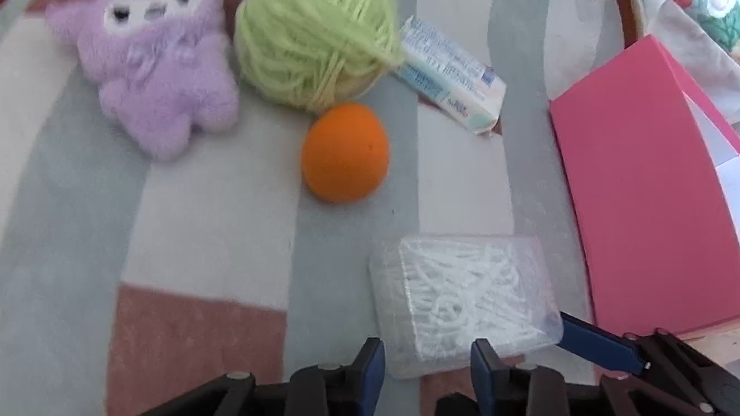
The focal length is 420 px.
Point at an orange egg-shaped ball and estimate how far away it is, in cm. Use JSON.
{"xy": [343, 152], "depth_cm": 16.6}
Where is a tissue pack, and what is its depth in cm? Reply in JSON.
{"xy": [452, 74], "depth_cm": 24.1}
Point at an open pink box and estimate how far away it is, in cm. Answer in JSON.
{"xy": [652, 175], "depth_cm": 23.7}
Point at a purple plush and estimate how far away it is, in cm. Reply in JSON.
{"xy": [158, 57], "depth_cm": 13.2}
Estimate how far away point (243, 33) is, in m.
0.15
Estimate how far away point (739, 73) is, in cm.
31.1
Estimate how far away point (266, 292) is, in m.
0.16
